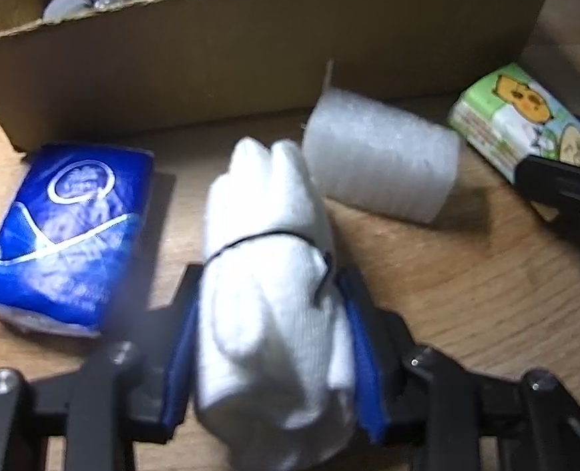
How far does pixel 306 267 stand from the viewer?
103mm

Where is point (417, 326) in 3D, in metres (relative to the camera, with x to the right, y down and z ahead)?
(0.046, 0.034, 0.142)

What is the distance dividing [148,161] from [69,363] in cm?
8.2

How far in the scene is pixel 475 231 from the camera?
160 mm

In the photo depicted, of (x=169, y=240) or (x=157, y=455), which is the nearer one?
(x=157, y=455)

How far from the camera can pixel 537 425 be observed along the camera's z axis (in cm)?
6.2

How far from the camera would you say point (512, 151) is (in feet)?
0.478

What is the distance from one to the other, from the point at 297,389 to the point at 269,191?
0.053 metres

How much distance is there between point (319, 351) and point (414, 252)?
0.075m

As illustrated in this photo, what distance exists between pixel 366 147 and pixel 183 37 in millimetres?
75

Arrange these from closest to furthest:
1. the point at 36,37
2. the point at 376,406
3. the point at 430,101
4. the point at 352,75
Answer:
the point at 376,406 < the point at 36,37 < the point at 352,75 < the point at 430,101

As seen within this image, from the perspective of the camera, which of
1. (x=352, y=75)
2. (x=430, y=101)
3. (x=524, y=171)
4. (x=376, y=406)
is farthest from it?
(x=430, y=101)

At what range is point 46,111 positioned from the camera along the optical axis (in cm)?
13.9

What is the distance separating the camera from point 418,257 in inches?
6.06

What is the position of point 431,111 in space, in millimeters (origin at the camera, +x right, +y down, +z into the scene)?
(71, -60, 189)

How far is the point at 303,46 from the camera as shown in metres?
0.145

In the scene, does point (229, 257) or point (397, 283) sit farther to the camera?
point (397, 283)

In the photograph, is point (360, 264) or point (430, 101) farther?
point (430, 101)

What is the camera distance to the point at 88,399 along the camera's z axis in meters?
0.065

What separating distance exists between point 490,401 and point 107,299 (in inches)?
4.37

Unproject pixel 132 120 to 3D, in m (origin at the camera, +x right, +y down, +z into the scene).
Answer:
(-0.067, -0.048, 0.160)

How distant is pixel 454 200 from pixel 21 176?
0.195m

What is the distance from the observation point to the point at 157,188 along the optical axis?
16.1 centimetres
